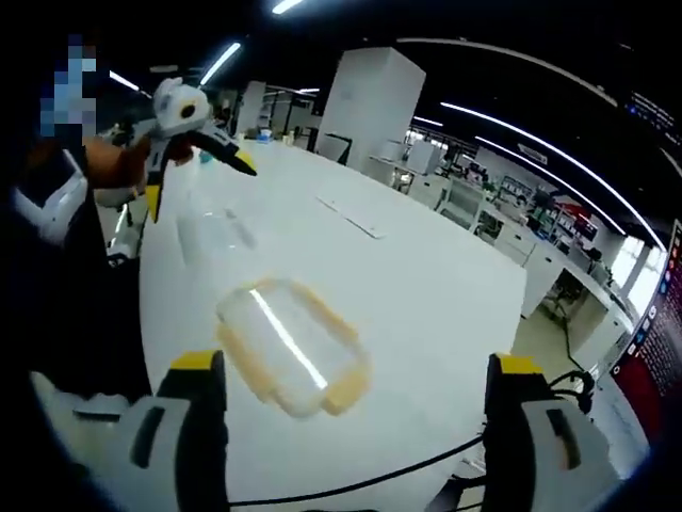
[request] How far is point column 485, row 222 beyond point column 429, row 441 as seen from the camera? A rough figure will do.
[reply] ~2.2 m
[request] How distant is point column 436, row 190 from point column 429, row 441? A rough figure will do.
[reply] ~2.5 m
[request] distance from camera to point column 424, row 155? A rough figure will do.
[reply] ~2.4 m
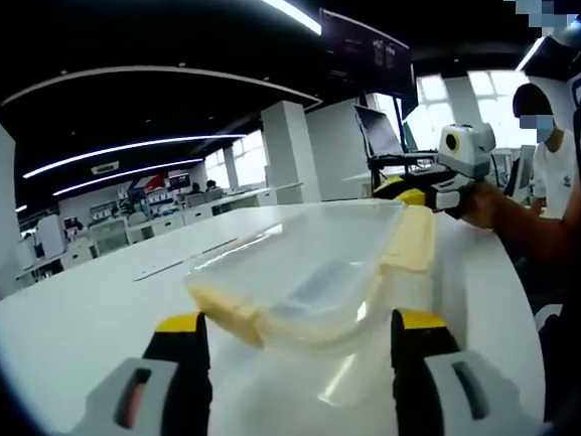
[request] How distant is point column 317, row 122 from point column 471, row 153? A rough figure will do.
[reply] ~5.4 m
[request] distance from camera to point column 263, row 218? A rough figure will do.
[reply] ~0.8 m
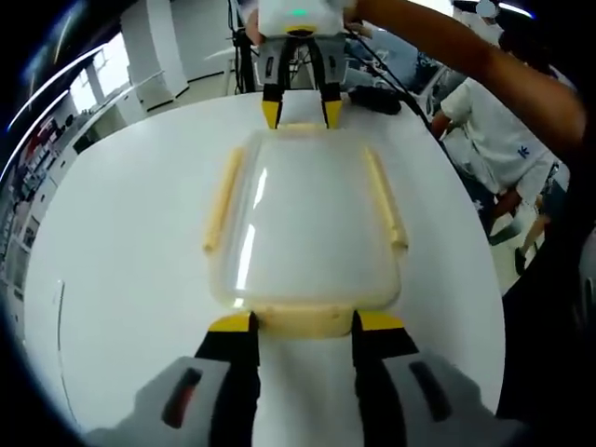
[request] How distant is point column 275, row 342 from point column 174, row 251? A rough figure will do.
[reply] ~0.1 m
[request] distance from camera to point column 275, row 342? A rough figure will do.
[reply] ~0.1 m
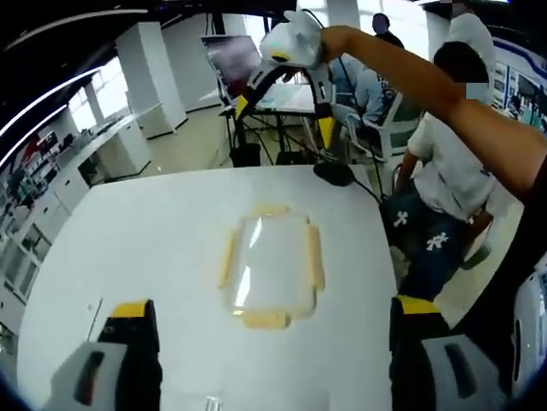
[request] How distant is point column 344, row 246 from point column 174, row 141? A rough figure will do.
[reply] ~3.5 m
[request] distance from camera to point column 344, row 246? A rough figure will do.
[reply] ~0.3 m
